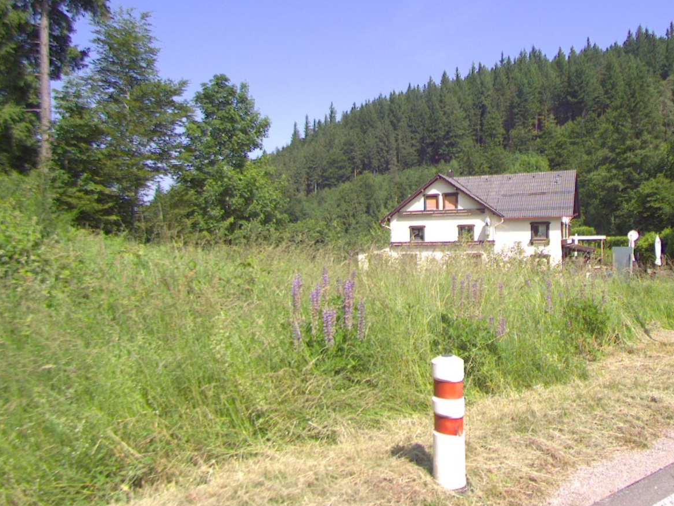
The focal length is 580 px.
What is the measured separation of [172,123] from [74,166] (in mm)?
4935

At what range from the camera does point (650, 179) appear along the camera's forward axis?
2355 inches

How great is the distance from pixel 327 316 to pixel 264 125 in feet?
105

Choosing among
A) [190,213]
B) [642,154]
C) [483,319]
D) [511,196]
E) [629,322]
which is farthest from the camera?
[642,154]

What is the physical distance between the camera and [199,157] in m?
34.2

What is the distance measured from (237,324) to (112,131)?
875 inches

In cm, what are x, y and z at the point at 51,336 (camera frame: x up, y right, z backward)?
(-63, -223, -484)

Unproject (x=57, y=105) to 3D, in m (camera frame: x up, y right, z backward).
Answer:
(5.83, -11.35, -24.89)

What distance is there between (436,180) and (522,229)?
841 cm

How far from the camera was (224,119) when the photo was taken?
113 ft

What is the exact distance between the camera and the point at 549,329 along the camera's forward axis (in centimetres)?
706

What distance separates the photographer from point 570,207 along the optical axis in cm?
4402

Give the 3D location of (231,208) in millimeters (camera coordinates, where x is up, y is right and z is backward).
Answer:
(2414, -5756, -32918)

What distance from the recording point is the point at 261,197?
33.8m

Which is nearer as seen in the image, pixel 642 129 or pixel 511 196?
pixel 511 196

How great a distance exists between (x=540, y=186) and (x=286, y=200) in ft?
77.8

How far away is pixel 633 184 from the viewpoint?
68.9 meters

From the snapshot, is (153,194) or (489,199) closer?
(153,194)

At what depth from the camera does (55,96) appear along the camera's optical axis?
26104 mm

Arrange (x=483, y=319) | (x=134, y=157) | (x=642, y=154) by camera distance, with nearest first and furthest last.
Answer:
(x=483, y=319) → (x=134, y=157) → (x=642, y=154)

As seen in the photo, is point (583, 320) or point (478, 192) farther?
point (478, 192)

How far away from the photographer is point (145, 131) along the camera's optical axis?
27029mm

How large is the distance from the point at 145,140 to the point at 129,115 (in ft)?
3.99
